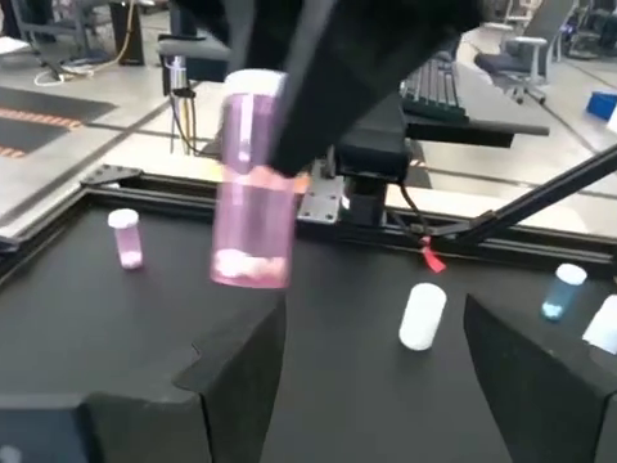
Query: Pulled directly away from the camera, would the white cap located at (428, 296) lead the way ahead of the pink bottle located at (253, 226)?
A: yes
B: no
Result: A: yes
Query: Would a line sliding down from the top of the photo reach the white cap located at (428, 296) before the pink bottle located at (253, 226)?
A: yes
B: no
Result: B: no
Query: If the two were slid sideways, each keeping its distance from the camera, until they overlapped in the picture, which of the white cap located at (428, 296) or the pink bottle located at (253, 226) would be on top?
A: the pink bottle
B: the white cap
Result: A: the pink bottle
Query: Sharing only one half of the picture, right or left, which half would mostly show the white cap located at (428, 296)?
A: right
B: left
Result: A: right
Query: If the items were numbered upward starting from the bottom of the picture, which of the pink bottle located at (253, 226) or the white cap located at (428, 296) gets the larger number?
A: the white cap
B: the pink bottle
Result: B: the pink bottle
Query: Sweeping a vertical line from the image's left edge toward its right, would it reach the white cap located at (428, 296) before the pink bottle located at (253, 226)?
A: yes
B: no
Result: B: no
